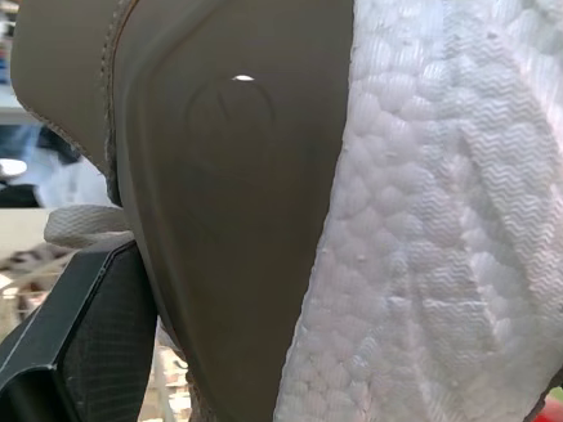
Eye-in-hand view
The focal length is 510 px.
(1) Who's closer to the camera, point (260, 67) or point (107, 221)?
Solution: Point (260, 67) is the nearer one.
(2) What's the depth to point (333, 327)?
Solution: About 67 millimetres from the camera.
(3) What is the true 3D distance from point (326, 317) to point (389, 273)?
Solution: About 11 millimetres, straight-line.
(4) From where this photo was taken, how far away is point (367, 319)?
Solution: That's 64 millimetres.
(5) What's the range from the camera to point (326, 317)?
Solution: Looks like 67 millimetres.
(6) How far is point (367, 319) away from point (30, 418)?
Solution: Just about 43 millimetres.
